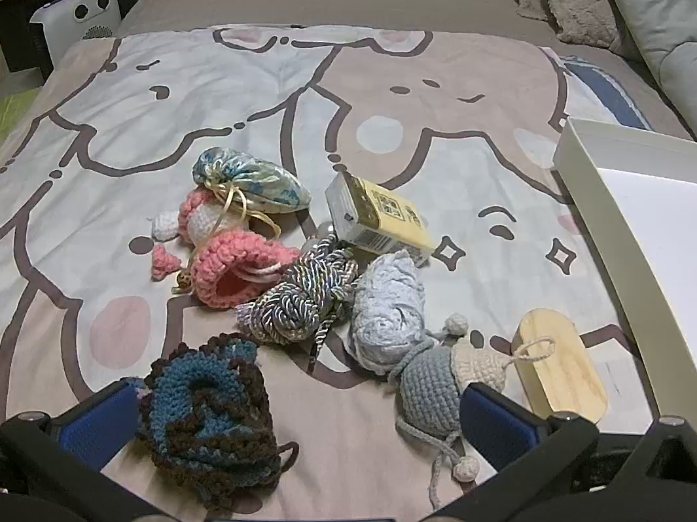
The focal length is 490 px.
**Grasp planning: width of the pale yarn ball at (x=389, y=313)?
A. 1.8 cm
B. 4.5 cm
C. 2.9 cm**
B.

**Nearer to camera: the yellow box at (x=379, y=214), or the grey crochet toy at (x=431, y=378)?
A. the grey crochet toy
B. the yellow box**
A.

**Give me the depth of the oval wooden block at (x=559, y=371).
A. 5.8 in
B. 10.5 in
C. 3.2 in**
B.

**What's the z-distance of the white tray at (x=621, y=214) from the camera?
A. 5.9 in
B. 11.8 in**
B.

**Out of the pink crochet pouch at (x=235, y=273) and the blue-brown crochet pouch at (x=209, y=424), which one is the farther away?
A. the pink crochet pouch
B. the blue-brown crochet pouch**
A.

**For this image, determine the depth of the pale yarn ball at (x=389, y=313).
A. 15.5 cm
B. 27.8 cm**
B.

